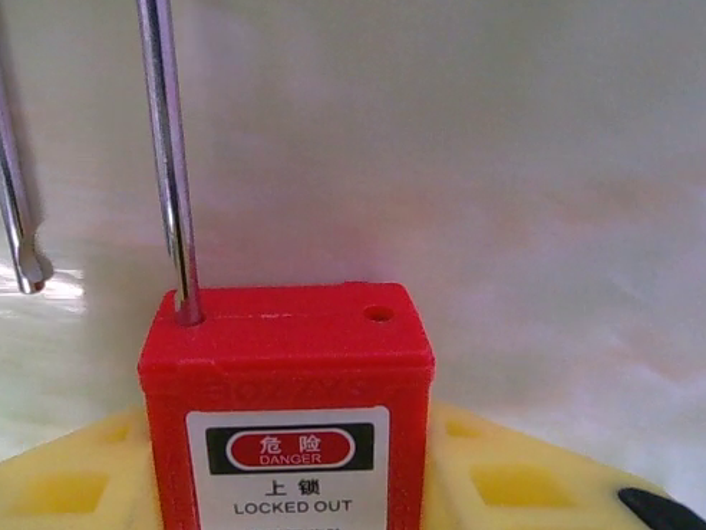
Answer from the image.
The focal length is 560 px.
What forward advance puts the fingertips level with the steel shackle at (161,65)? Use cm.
Roughly 0.8 cm

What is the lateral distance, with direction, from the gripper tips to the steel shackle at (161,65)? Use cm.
1.8 cm to the left

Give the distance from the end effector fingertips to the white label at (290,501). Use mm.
Roughly 15 mm

